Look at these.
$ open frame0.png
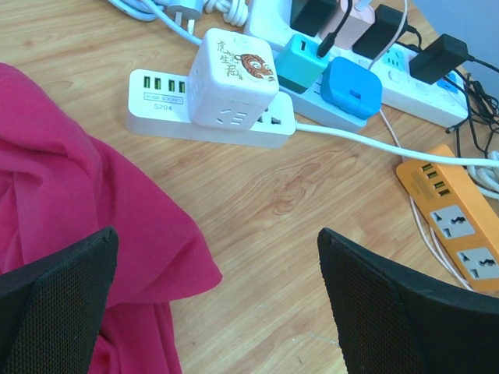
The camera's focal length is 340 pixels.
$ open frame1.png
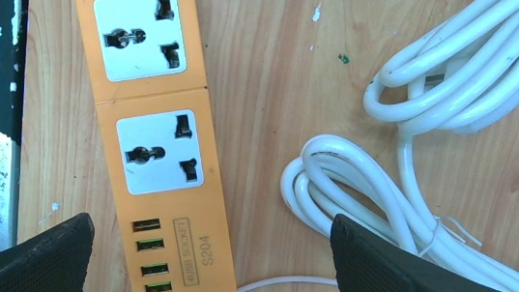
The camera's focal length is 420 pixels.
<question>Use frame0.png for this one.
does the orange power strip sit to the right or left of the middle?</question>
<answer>Right</answer>
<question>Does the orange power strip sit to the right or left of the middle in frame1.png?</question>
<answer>Left</answer>
